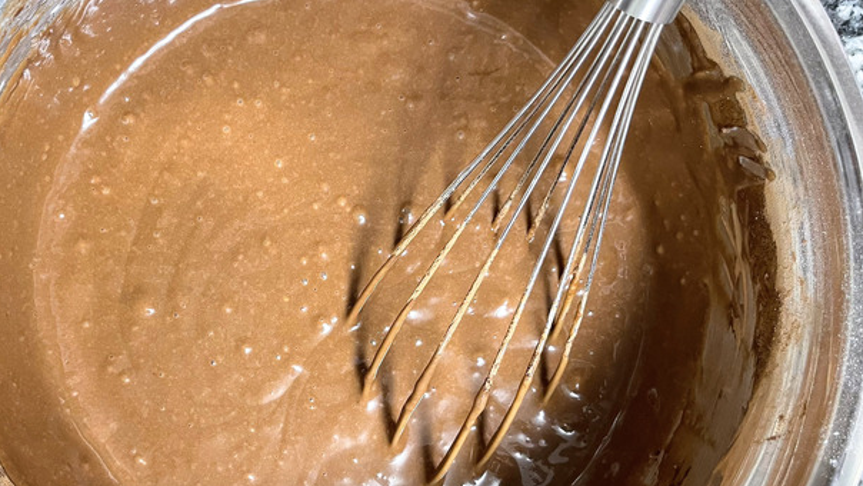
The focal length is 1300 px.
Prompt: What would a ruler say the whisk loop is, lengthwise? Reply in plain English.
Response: About 0.135 m.

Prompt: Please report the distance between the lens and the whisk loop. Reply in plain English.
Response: 0.346 m, roughly.

